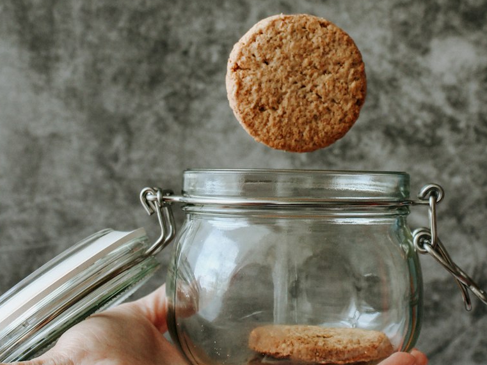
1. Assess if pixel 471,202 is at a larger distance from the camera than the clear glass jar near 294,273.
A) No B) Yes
B
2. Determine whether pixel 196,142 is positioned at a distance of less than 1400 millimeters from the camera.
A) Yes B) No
A
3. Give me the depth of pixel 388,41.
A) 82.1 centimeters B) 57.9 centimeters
A
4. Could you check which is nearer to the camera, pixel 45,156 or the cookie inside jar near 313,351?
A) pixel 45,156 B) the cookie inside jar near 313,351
B
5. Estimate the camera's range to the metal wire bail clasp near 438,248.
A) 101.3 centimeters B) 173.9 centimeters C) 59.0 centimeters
C
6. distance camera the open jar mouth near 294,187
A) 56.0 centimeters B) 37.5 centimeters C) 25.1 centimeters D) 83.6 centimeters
A
